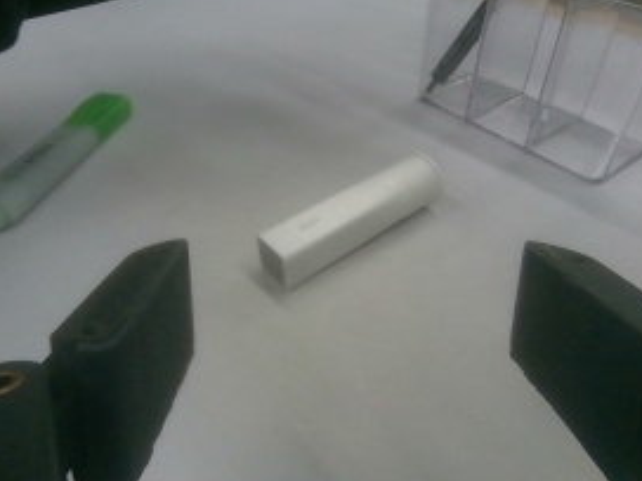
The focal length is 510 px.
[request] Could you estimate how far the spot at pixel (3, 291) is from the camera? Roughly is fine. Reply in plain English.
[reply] It's roughly 21 cm from the lens.
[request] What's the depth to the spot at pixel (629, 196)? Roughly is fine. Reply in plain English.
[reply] About 26 cm from the camera.
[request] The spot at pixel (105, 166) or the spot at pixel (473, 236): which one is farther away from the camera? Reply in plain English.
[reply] The spot at pixel (105, 166) is further away.
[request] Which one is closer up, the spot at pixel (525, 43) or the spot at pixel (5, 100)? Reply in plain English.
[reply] The spot at pixel (525, 43) is the nearer one.
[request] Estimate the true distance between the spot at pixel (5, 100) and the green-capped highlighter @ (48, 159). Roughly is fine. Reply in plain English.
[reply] Roughly 11 cm in a straight line.
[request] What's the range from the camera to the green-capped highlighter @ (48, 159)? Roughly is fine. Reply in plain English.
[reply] I'd say 26 cm.
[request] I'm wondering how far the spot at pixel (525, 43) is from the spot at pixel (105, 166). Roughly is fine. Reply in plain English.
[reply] I get 23 cm.
